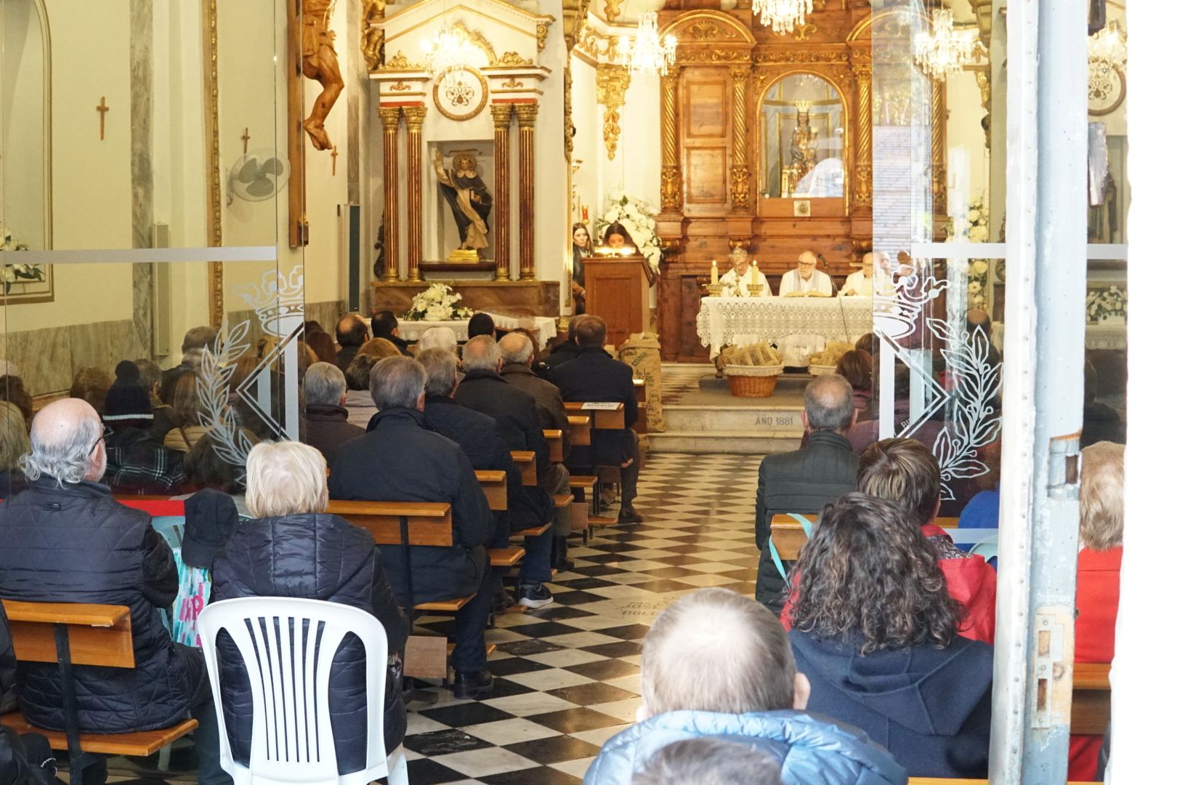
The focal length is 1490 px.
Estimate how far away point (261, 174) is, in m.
5.516
